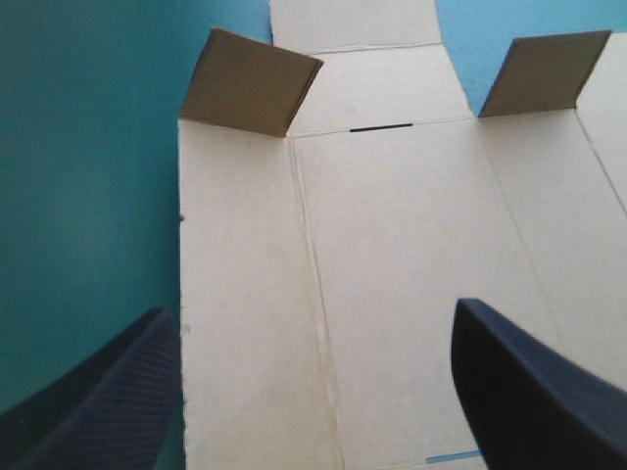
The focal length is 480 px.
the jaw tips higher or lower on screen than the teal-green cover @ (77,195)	lower
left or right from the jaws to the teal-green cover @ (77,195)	left
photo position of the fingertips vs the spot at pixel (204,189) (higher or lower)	lower
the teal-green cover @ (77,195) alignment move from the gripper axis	left: 0.191 meters, down: 0.060 meters
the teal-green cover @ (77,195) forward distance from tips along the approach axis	0.285 meters
